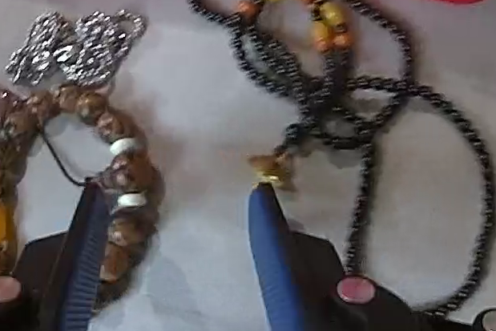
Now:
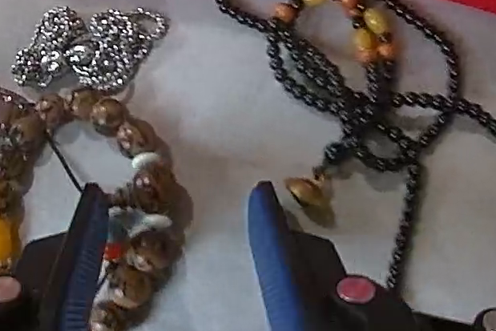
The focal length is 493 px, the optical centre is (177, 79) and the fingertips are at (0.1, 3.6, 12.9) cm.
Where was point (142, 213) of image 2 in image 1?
[120, 193]
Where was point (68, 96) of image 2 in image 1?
[56, 91]
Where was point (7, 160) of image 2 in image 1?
[2, 151]
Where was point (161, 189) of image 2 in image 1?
[136, 171]
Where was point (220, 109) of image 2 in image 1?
[192, 98]
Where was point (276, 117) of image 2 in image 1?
[241, 103]
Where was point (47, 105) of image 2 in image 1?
[38, 100]
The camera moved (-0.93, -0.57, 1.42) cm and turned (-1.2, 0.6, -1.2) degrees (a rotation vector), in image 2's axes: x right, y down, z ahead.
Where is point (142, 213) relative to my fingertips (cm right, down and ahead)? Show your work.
Match in image 1: (120, 193)
Lens distortion: small
With the camera's turn undone = (120, 193) rotated by (1.2, -0.6, 1.2) degrees = (113, 181)
Shift in y = 181 - 213 = -32 px
Pixels from centre = 181 - 79 = 102 px
Depth = (focal length * move down - pixels from centre * move ahead) / shift = (493 * (-0.57) - 102 * 1.42) / (-32) = (-281.01 - 144.84) / (-32) = -425.85 / (-32) = 13.3 cm
Right of the camera = (x - centre x) * depth / focal length = (142 - 177) * 13.3 / 493 = -0.9 cm
Down from the camera = (y - centre y) * depth / focal length = (213 - 79) * 13.3 / 493 = 3.6 cm
Offset = (right, down, depth) - fingertips = (-0.9, 3.6, 13.3) - (0.1, 3.6, 12.9) = (-1.0, 0.0, 0.4) cm
Between the fingers? yes
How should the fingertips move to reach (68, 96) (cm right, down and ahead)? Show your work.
Match in image 1: (56, 91)
Lens distortion: small
With the camera's turn undone = (56, 91) rotated by (1.2, -0.6, 1.2) degrees = (50, 78)
Shift in x = 50 - 68 = -18 px
Pixels from centre = 50 - 177 = -127 px
Depth = (focal length * move right - pixels from centre * move ahead) / shift = (493 * (-0.93) - (-127) * 1.42) / (-18) = (-458.49 - (-180.34)) / (-18) = -278.15 / (-18) = 15.5 cm
Right of the camera = (x - centre x) * depth / focal length = (68 - 177) * 15.5 / 493 = -3.4 cm
Down from the camera = (y - centre y) * depth / focal length = (96 - 79) * 15.5 / 493 = 0.5 cm
Offset = (right, down, depth) - fingertips = (-3.4, 0.5, 15.5) - (0.1, 3.6, 12.9) = (-3.5, -3.1, 2.6) cm
Between the fingers? no
